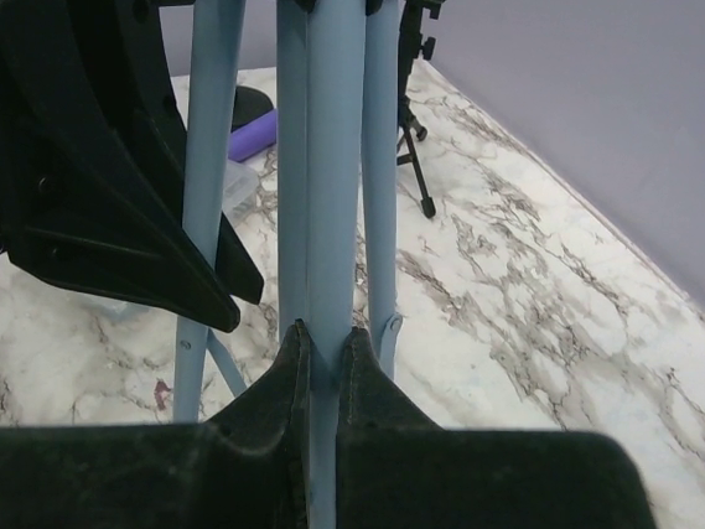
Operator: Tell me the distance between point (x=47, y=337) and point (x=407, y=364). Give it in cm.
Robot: 29.6 centimetres
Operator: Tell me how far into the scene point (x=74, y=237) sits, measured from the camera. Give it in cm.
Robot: 17.1 centimetres
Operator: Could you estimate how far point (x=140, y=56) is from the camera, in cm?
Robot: 16.8 centimetres
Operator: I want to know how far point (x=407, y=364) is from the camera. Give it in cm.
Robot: 40.3 centimetres
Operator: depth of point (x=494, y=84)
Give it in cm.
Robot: 70.8 centimetres
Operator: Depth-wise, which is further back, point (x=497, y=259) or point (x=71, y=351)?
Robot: point (x=497, y=259)
